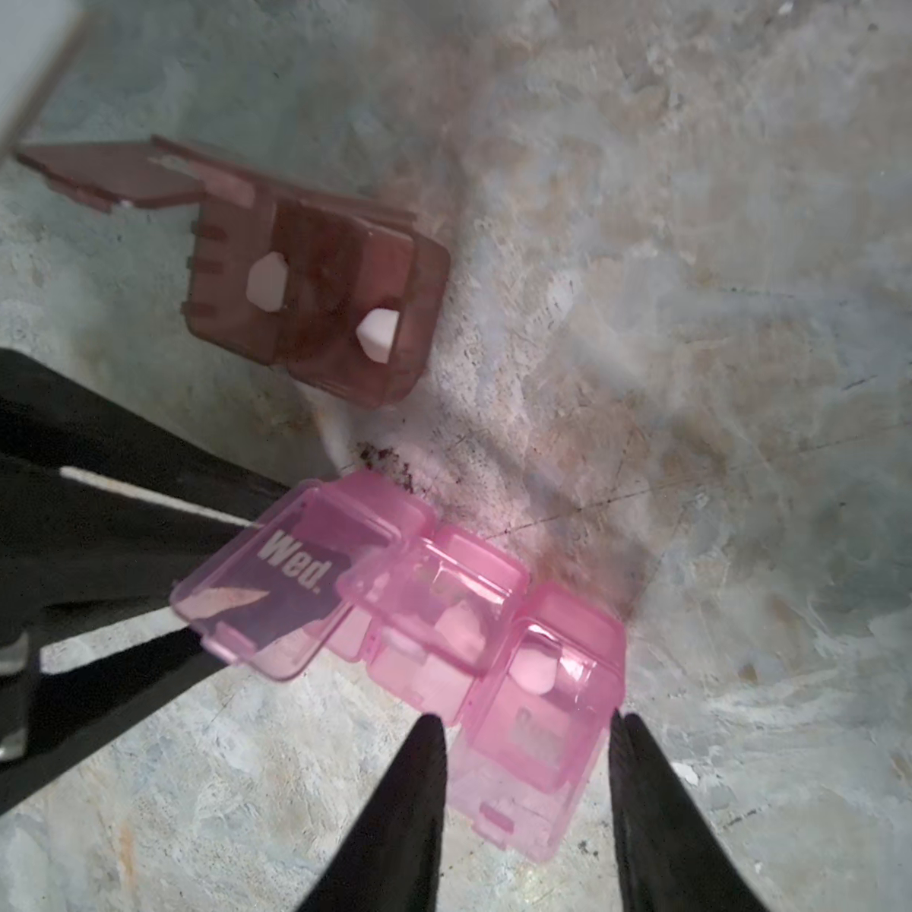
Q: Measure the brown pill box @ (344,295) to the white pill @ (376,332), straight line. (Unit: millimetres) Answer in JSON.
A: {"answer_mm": 13}
